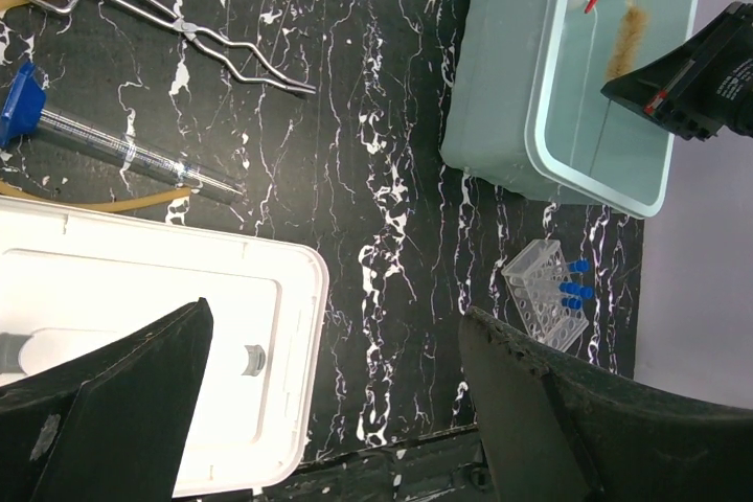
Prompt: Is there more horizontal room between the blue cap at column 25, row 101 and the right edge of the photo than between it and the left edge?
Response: yes

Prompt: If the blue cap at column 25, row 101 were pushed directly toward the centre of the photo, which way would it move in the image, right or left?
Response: right

